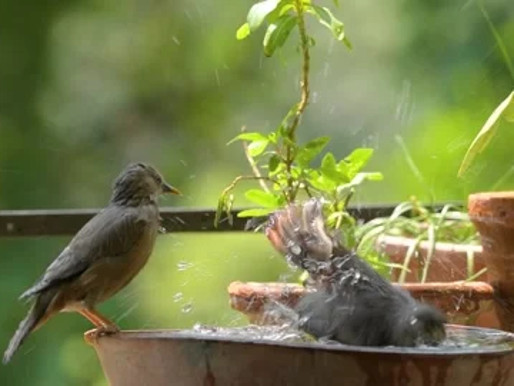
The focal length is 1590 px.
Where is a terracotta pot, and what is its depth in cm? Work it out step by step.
Location: (430, 293)
Endpoints: (230, 299), (490, 299)
Apparent span = 490 - 230 = 260 px
Real span ≈ 23.1 cm
Depth = focal length · real span / apparent span = 1590 · 23.1 / 260 = 141.3 cm
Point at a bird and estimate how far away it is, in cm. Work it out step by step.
Location: (99, 256)
Endpoints: (4, 363), (162, 176)
Apparent span = √((162 - 4)² + (363 - 176)²) = 245 px
Real span ≈ 20.0 cm
Depth = focal length · real span / apparent span = 1590 · 20.0 / 245 = 129.8 cm
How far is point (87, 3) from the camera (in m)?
1.80
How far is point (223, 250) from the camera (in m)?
1.55
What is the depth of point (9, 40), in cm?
178.1
